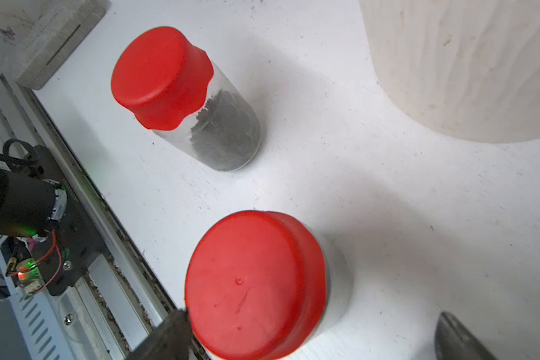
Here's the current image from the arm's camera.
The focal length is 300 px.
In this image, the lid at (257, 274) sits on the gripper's left.
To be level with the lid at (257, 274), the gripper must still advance 1.2 in.
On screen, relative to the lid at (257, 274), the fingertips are lower.
